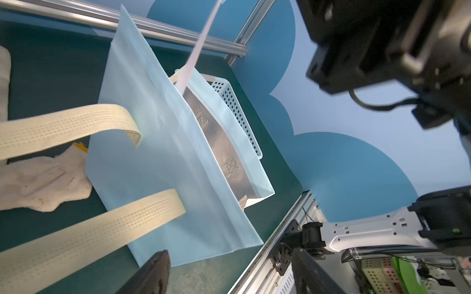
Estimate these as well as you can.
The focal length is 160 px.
fingertips to the blue fabric @ 172,160 under 1.4 inches? True or false?
false
